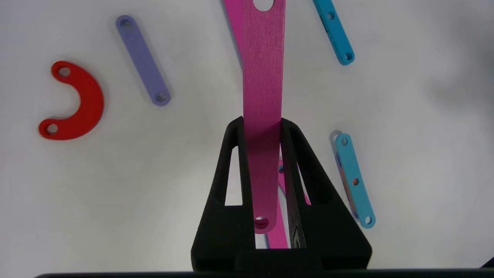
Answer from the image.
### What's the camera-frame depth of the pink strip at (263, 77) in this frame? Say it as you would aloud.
Five inches

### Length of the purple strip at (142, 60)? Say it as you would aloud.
Four inches

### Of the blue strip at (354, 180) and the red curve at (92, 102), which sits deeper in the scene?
The blue strip

